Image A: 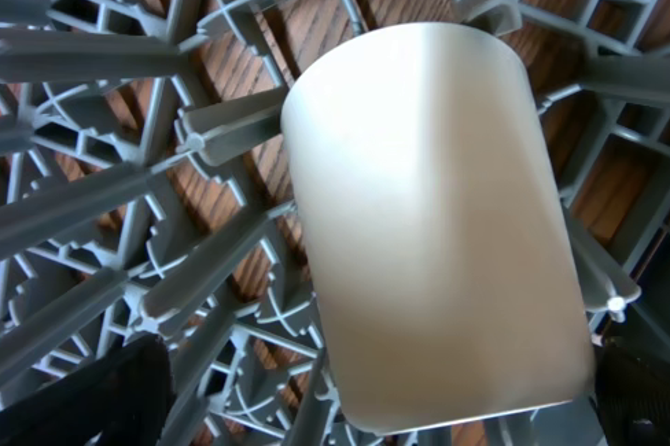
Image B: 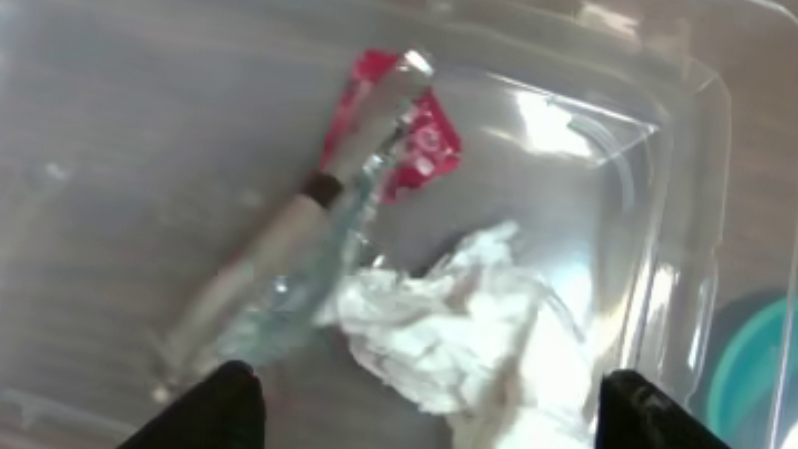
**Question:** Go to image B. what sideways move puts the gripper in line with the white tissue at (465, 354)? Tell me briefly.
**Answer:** Around 1 cm to the right.

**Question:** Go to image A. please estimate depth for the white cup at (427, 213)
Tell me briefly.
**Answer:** Estimated at 9 cm.

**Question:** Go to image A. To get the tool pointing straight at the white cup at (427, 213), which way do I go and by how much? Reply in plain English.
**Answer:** 1 cm to the right and 3 cm up, then it's aligned.

